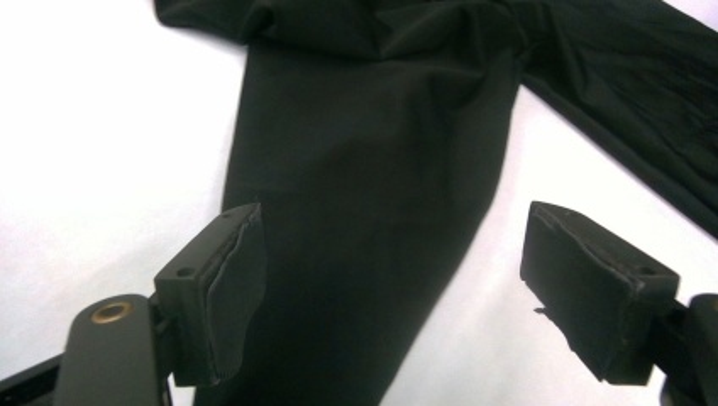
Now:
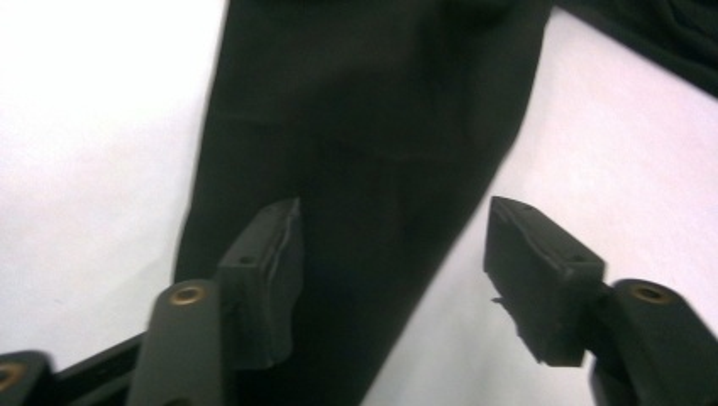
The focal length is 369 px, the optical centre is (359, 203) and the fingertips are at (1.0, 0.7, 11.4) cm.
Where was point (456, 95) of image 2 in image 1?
[441, 165]
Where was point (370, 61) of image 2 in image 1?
[369, 135]
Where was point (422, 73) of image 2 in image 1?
[413, 145]
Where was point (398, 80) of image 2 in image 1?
[393, 152]
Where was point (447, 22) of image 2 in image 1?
[434, 100]
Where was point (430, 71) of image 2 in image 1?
[420, 144]
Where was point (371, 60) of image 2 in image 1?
[370, 133]
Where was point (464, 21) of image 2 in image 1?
[448, 99]
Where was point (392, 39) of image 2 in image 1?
[388, 115]
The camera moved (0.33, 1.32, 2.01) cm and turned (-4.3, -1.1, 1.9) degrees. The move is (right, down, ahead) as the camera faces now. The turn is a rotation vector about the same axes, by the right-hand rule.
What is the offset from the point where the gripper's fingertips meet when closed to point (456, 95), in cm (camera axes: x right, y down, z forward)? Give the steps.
In image 1: (441, 165)
Lens distortion: small
With the camera's turn undone = (441, 165) rotated by (4.3, 1.1, -1.9) degrees = (448, 134)
Shift in y = 134 - 95 = 39 px
Pixels from centre = 134 - 203 = -69 px
Depth = (focal length * move down - pixels from centre * move ahead) / shift = (369 * 1.32 - (-69) * 2.01) / 39 = (487.08 - (-138.69)) / 39 = 625.77 / 39 = 16.0 cm
Right of the camera = (x - centre x) * depth / focal length = (456 - 359) * 16.0 / 369 = 4.2 cm
Down from the camera = (y - centre y) * depth / focal length = (95 - 203) * 16.0 / 369 = -4.7 cm
Offset = (right, down, depth) - fingertips = (4.2, -4.7, 16.0) - (1.0, 0.7, 11.4) = (3.2, -5.4, 4.6) cm
Between the fingers? no
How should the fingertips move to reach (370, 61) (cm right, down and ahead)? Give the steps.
In image 1: (369, 135)
Lens distortion: small
With the camera's turn undone = (369, 135) rotated by (4.3, 1.1, -1.9) degrees = (374, 105)
Shift in y = 105 - 61 = 44 px
Pixels from centre = 105 - 203 = -98 px
Depth = (focal length * move down - pixels from centre * move ahead) / shift = (369 * 1.32 - (-98) * 2.01) / 44 = (487.08 - (-196.98)) / 44 = 684.06 / 44 = 15.5 cm
Right of the camera = (x - centre x) * depth / focal length = (370 - 359) * 15.5 / 369 = 0.5 cm
Down from the camera = (y - centre y) * depth / focal length = (61 - 203) * 15.5 / 369 = -6.0 cm
Offset = (right, down, depth) - fingertips = (0.5, -6.0, 15.5) - (1.0, 0.7, 11.4) = (-0.5, -6.7, 4.1) cm
Between the fingers? no
